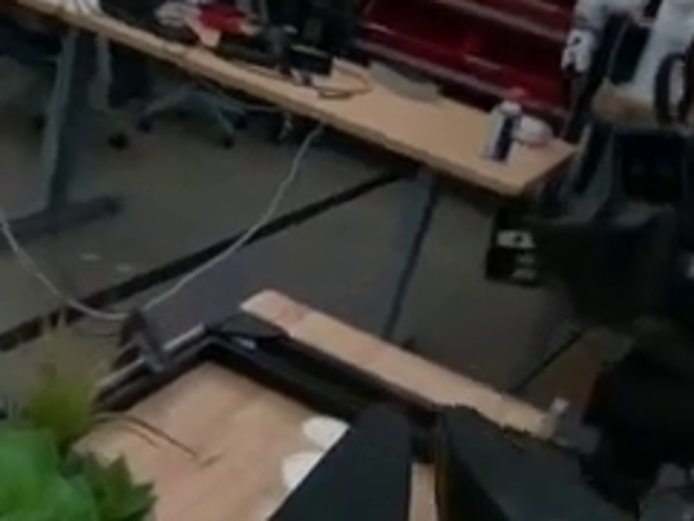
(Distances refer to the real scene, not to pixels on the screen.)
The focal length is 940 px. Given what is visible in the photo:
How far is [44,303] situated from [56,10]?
808 mm

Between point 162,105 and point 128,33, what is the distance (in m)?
2.11

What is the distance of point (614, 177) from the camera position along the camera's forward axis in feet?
1.89

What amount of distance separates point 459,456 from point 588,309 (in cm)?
46.1

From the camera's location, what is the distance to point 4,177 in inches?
133.45

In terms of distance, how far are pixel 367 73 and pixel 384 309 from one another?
2.445 feet

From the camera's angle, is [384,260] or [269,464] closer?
[269,464]

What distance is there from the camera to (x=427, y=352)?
3047 mm

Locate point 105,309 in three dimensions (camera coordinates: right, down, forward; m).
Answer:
(-0.699, 0.144, 2.688)

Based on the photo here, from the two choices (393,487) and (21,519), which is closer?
(393,487)

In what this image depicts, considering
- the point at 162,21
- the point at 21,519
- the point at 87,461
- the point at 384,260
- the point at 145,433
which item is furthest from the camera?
the point at 384,260

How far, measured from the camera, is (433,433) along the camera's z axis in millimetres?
806

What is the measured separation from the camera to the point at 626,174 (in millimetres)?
574

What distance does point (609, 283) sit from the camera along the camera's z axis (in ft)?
1.68

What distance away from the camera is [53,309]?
8.544 feet

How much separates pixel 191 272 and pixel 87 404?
267.4 cm

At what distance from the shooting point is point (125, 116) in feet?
13.88

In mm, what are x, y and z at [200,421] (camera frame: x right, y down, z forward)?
(-119, 132, 754)

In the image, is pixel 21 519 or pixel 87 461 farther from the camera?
pixel 87 461

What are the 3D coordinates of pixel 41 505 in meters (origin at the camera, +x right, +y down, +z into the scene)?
(-0.125, 0.100, 0.376)

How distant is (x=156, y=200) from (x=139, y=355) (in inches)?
113.51

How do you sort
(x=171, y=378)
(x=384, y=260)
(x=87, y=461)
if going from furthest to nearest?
(x=384, y=260), (x=171, y=378), (x=87, y=461)

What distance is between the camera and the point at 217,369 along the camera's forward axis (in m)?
0.84
